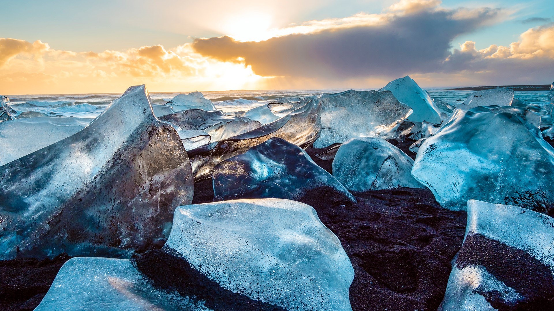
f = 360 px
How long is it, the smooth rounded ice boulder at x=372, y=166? approximately 0.52 m
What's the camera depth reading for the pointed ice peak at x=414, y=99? approximately 3.50 m
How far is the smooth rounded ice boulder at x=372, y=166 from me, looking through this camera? approximately 1.97 m
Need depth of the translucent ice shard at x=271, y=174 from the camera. approximately 1.83 m
